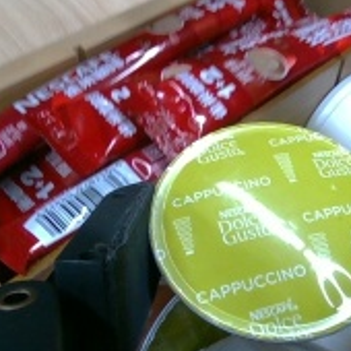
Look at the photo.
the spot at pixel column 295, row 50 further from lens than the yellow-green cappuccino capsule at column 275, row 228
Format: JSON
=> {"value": true}
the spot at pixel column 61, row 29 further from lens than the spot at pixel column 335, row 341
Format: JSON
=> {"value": true}
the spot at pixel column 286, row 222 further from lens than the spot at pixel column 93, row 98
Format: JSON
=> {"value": false}
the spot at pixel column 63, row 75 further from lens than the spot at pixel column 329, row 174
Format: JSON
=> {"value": true}
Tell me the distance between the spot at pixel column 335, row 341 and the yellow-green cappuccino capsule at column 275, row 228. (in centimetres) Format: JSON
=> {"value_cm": 4.6}
